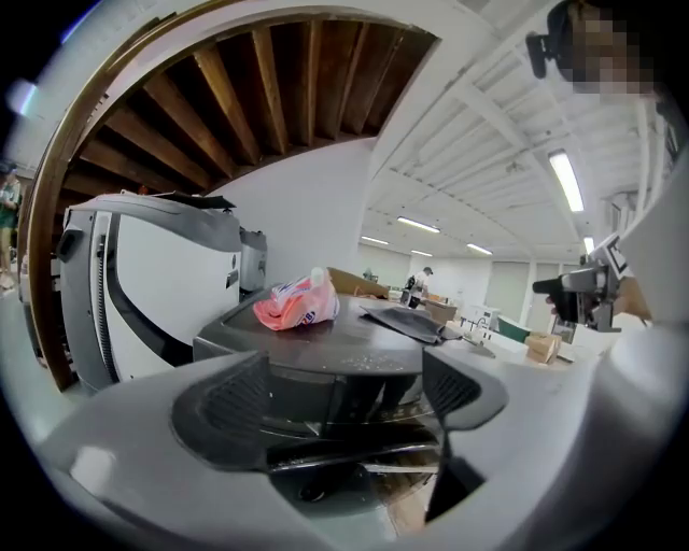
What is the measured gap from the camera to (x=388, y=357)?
23.3 centimetres

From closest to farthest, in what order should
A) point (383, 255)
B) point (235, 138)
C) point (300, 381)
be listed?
point (300, 381) → point (235, 138) → point (383, 255)

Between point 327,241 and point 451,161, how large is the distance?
6.264 ft

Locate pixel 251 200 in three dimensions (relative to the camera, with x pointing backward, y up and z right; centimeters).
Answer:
(-132.3, 67.6, -89.7)

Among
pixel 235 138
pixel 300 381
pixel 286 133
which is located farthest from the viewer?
pixel 286 133

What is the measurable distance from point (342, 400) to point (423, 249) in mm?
5264

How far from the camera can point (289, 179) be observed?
1.372m

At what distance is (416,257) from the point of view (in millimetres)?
5296

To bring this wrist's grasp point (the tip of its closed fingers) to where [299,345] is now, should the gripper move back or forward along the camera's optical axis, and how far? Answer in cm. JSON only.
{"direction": "forward", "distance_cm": 11.2}

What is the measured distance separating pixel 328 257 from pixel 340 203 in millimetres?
548

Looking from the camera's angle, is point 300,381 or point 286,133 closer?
point 300,381

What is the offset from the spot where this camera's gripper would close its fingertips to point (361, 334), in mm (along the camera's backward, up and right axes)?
(-203, -71, 21)

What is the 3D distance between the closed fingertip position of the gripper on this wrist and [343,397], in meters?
0.133

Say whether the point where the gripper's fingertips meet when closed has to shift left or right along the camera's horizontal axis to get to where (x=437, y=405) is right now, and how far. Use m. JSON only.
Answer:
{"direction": "right", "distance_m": 0.037}

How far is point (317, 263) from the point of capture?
1.535 meters

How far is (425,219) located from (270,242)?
345.1cm

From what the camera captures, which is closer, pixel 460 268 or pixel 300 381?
pixel 300 381

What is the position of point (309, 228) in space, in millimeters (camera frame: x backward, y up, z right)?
(-1480, 414, -353)

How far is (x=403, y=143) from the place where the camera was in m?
1.603

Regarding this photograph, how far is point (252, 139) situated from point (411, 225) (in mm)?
3503

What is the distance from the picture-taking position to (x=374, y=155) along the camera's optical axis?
1.642 m

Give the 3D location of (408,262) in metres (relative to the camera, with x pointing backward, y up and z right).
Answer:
(-4.843, 0.323, 1.915)

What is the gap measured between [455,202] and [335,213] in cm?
239.9

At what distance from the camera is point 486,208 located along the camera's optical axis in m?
2.308

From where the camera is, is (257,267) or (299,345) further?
(257,267)

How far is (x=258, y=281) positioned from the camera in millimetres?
1122

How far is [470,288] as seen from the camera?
4446mm
